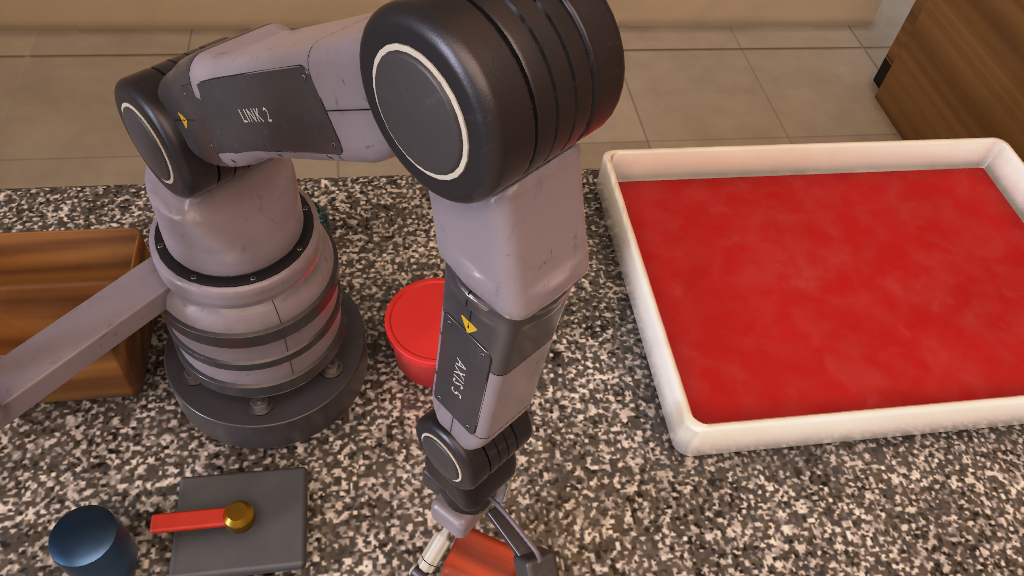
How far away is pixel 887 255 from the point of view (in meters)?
1.019

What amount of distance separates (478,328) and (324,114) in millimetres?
126

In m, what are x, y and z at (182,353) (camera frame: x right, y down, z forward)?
(-0.317, 0.063, 0.757)

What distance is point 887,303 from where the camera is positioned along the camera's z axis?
0.968 m

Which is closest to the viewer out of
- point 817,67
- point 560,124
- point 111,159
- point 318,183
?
point 560,124

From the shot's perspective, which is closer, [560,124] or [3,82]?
[560,124]

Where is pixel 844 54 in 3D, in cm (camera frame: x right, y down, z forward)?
(127.4, -89.5, 301.7)

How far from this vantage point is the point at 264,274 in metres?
0.659

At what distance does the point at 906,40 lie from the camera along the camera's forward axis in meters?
2.671

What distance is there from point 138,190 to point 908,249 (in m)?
0.997

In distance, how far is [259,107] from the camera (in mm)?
425

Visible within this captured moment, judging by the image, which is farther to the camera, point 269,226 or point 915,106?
point 915,106

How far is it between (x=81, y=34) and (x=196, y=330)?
250.8cm

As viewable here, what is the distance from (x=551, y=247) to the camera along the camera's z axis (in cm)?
34.9

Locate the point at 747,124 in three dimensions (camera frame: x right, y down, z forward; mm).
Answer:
(807, -560, 2699)

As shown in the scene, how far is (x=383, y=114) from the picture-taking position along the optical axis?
12.32 inches

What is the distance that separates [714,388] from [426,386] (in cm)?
31.7

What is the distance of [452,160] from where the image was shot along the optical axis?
0.294 m

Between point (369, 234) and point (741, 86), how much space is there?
2.198m

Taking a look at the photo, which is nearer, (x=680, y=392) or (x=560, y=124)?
(x=560, y=124)

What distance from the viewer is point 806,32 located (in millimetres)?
3089

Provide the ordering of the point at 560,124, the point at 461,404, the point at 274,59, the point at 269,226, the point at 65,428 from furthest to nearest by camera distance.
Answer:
1. the point at 65,428
2. the point at 269,226
3. the point at 461,404
4. the point at 274,59
5. the point at 560,124

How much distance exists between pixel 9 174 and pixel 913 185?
232.3 centimetres
